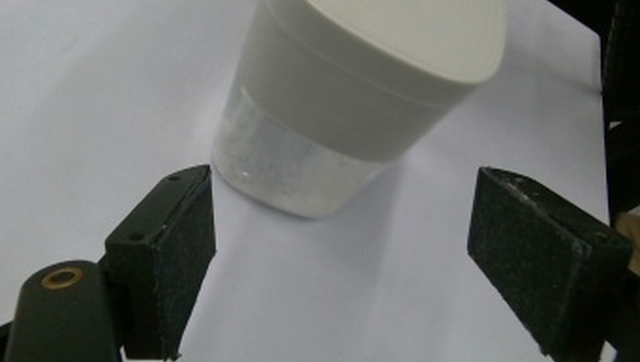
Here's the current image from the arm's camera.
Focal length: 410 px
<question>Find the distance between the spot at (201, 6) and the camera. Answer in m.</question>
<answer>approx. 0.239 metres</answer>
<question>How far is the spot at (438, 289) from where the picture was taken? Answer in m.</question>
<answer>approx. 0.219 metres</answer>
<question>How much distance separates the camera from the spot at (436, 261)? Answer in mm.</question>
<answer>approx. 226 millimetres</answer>
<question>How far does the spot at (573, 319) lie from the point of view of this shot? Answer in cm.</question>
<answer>approx. 7.5 centimetres</answer>
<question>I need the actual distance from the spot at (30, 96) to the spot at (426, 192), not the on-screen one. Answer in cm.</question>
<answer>approx. 21.0 centimetres</answer>
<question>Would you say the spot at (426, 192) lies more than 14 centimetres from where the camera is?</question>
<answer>yes</answer>
